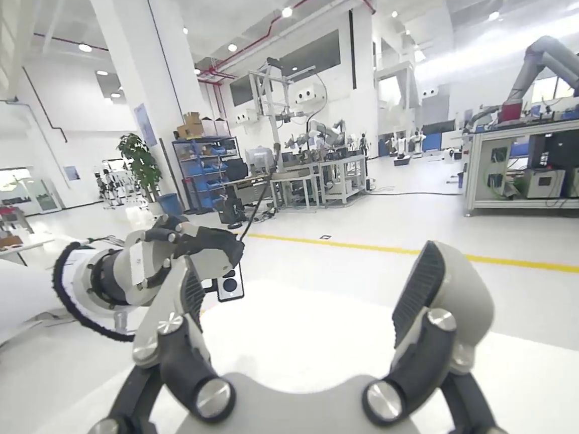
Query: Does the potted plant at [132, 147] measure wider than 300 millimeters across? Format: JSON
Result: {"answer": true}
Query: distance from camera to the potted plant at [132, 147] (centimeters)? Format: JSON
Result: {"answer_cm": 473.2}
